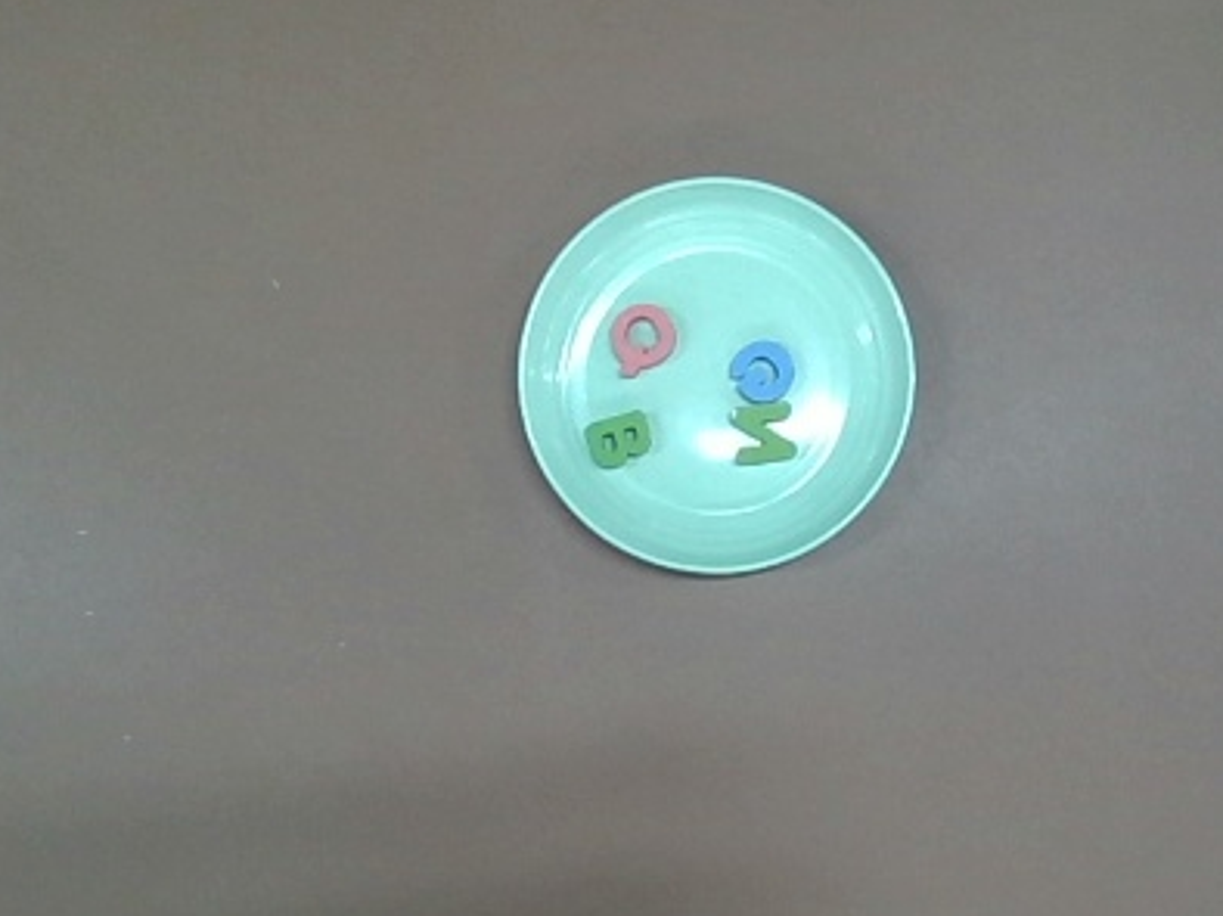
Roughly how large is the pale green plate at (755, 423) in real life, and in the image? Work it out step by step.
Physical size ≈ 19.8 cm
Edge pixels: (577, 235), (856, 514)
Apparent size = √((856 - 577)² + (514 - 235)²) = 395 px
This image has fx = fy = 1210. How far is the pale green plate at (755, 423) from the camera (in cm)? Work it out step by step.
Depth = focal length · physical size / apparent size = 1210 · 19.8 / 395 = 60.7 cm
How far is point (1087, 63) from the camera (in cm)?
62.3
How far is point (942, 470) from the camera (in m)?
0.623
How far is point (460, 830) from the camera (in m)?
0.623
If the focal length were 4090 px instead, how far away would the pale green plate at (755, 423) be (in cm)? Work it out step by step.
Depth = focal length · physical size / apparent size = 4090 · 19.8 / 395 = 205.0 cm
